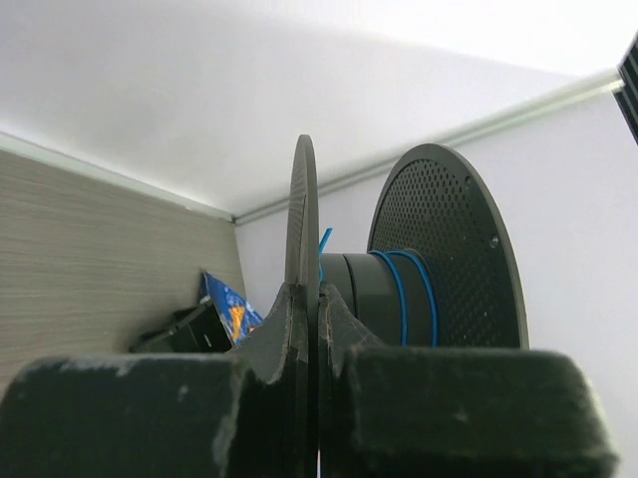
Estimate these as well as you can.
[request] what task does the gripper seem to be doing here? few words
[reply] handling a black spool-like object
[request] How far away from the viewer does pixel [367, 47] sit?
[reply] About 58.9 cm
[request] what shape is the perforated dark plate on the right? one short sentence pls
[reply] It's a flat round disc.
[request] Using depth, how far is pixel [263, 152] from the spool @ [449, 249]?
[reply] About 69.3 cm
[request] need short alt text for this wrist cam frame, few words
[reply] Gripper at a dark spool, white walls behind
